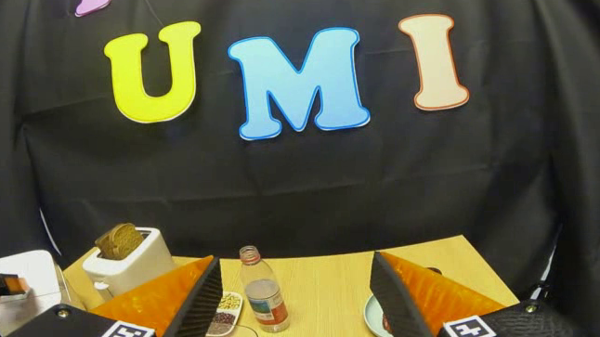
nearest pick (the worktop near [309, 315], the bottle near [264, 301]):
bottle
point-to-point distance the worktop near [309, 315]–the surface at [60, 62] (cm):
111
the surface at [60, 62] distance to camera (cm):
71
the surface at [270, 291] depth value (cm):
46
